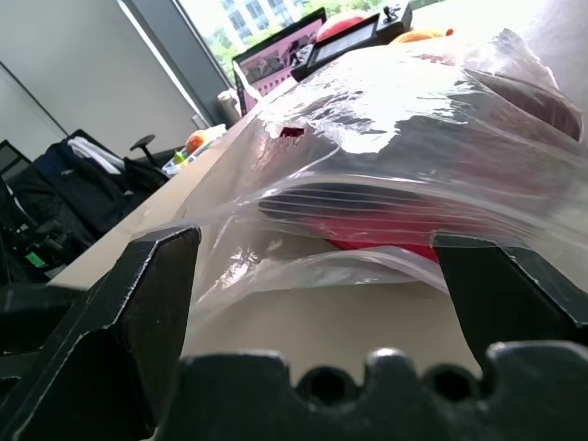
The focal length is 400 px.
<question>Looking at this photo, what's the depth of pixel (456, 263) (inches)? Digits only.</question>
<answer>3.6</answer>
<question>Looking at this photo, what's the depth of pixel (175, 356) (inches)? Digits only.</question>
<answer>3.2</answer>
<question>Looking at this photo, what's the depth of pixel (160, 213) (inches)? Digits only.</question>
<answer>22.2</answer>
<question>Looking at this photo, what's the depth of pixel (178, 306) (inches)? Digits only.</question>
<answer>3.4</answer>
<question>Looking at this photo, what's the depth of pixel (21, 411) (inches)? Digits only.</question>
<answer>2.0</answer>
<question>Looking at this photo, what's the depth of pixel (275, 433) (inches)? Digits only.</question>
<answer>1.8</answer>
